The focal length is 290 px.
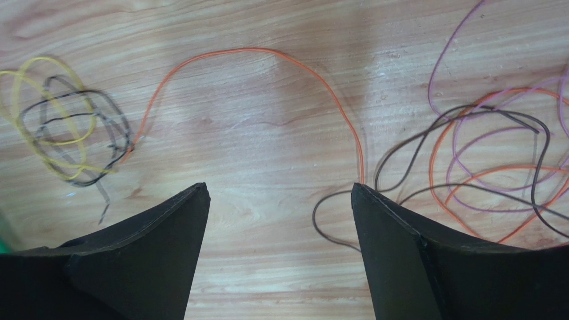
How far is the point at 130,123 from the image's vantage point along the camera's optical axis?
0.244 metres

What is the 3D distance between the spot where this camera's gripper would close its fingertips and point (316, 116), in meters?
0.087

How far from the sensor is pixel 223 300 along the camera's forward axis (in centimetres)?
31.8

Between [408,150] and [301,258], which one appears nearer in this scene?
[408,150]

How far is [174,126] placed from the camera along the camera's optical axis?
238 mm

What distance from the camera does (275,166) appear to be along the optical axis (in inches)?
9.41

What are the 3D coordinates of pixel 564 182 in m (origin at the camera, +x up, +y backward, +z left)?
(-0.017, -0.207, -0.206)

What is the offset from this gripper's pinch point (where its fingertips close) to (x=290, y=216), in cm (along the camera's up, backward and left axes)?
(-3.4, -10.8, -1.0)

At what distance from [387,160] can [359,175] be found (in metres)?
0.025

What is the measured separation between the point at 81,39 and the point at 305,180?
0.208m

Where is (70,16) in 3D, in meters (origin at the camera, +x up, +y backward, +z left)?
(0.107, -0.213, 0.159)

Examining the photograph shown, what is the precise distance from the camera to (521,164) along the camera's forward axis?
20.7 centimetres

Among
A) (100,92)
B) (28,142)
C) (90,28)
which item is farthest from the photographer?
(28,142)

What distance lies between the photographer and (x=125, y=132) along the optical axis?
248 millimetres

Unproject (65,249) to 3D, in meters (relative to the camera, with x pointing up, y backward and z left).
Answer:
(-0.021, -0.066, 0.050)

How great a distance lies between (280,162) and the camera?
237 mm

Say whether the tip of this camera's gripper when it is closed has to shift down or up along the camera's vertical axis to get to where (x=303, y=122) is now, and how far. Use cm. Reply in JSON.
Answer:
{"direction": "up", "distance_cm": 4.5}

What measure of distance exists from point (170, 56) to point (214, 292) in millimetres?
246

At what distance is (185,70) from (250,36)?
0.057m

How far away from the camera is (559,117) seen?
190mm

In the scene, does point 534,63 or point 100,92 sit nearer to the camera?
point 534,63

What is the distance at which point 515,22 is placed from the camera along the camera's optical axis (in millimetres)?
172

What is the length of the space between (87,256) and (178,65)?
7.32 inches

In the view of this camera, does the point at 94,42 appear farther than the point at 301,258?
No

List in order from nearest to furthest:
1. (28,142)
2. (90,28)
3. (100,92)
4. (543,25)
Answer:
(543,25) < (90,28) < (100,92) < (28,142)

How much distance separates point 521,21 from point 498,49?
0.018m

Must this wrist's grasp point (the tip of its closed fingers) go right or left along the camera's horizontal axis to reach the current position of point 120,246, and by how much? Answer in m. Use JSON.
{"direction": "left", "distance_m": 0.040}
